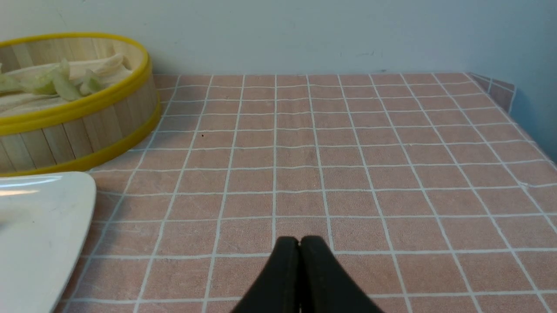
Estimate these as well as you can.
At what distance from the camera does the point at (513,298) appear? Round it.
Answer:
0.28 metres
Looking at this photo, what's the depth of the point at (112,142)? Round it.
Answer:
0.42 metres
Work out how far the point at (226,18) is from the camera's viewpoint. Round it.
Answer:
0.57 metres
closer one? the point at (443,139) / the point at (350,241)
Answer:
the point at (350,241)
Give me the range from the camera to the point at (209,150). Round it.
Answer:
0.44 metres
Is it more than 0.1 metres from the camera to the point at (38,214)?
Answer:
yes
